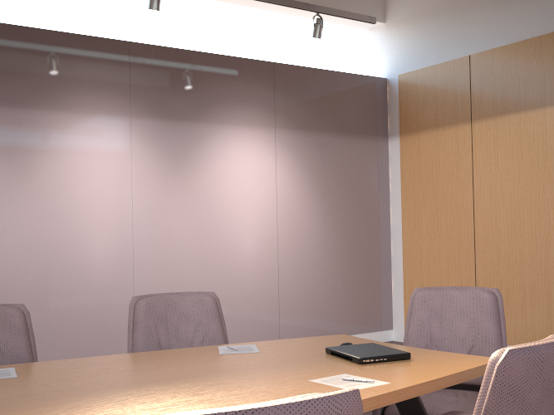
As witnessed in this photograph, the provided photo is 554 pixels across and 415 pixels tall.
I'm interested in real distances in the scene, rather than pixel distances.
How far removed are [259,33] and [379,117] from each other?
5.45ft

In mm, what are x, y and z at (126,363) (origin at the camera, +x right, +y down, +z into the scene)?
(-594, 621, 2955)

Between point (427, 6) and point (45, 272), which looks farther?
point (427, 6)

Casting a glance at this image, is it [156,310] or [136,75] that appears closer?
[156,310]

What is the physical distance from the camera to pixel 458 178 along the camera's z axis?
24.7 ft

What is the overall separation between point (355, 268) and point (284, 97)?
2.04 metres

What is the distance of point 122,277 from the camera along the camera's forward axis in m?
6.68

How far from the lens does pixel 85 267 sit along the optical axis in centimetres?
650

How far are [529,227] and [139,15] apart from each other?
4.24 metres

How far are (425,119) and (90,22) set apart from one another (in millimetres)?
3562

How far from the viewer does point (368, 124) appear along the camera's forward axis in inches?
328

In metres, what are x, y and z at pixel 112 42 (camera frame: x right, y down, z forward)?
(-1.46, -1.47, 6.73)

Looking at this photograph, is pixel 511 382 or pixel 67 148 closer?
pixel 511 382

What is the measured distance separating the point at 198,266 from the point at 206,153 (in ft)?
3.56

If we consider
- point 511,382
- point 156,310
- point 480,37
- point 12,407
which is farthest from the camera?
point 480,37

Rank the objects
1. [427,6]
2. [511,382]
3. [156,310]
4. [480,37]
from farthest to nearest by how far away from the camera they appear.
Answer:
[427,6] → [480,37] → [156,310] → [511,382]

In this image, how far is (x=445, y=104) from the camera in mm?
7710

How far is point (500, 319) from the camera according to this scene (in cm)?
365

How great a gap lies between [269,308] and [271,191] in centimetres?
120

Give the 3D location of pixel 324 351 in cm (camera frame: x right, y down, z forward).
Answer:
(20, 61, 310)

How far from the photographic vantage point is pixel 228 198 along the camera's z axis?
7.30 metres

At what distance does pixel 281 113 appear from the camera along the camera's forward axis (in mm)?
7684

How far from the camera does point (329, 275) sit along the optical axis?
793 cm
